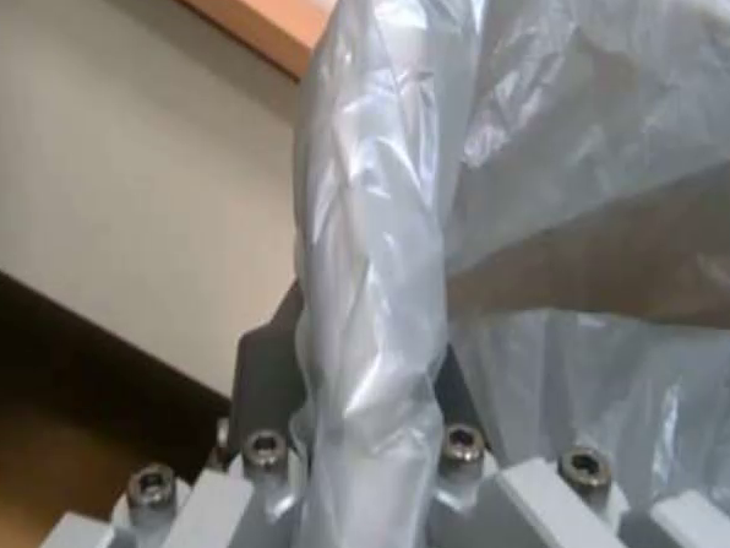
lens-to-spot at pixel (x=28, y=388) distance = 56.5 cm.
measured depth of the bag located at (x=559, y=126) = 17.9 cm.
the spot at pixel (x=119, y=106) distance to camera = 29.7 cm.
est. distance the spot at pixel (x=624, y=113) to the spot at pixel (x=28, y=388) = 57.8 cm.
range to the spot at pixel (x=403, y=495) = 9.7 cm.
